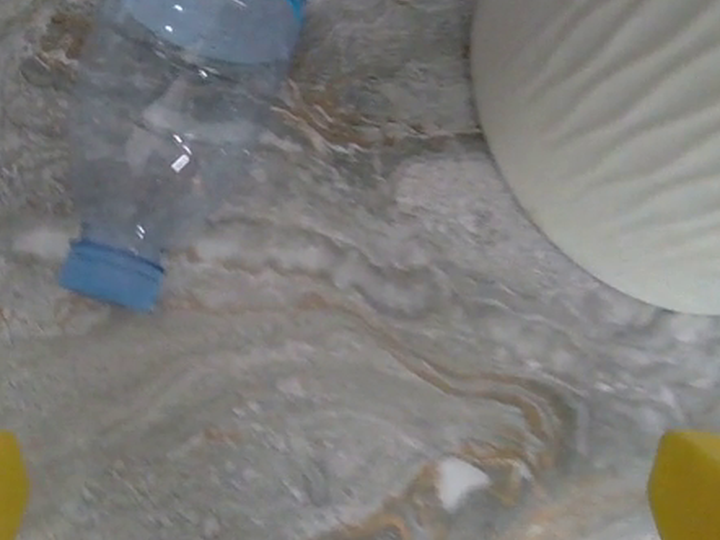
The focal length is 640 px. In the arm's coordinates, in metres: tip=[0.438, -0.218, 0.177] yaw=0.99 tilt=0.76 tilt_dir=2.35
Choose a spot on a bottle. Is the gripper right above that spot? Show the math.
Bottle: pixel (186, 51)
Going straight down, the gripper lands at: (257, 438)
Offset right in the picture ~ -0.032 m
Offset up in the picture ~ 0.124 m
Picture right, in the arm's axes = (cos(yaw), sin(yaw)) = (cos(0.99), sin(0.99)) = (0.549, 0.836)
Picture up, in the arm's axes = (-sin(yaw), cos(yaw)) = (-0.836, 0.549)
Move = offset right * picture right + offset up * picture up = -0.032 * (0.549, 0.836) + 0.124 * (-0.836, 0.549) = (-0.121, 0.041) m
Target = tip + move = (0.438, -0.218) + (-0.121, 0.041) = (0.317, -0.177) m
Length of the move = sqrt((-0.121)**2 + 0.041**2) = 0.128 m
Lined up (within 0.02 m)? 0.128 >= 0.02, so no
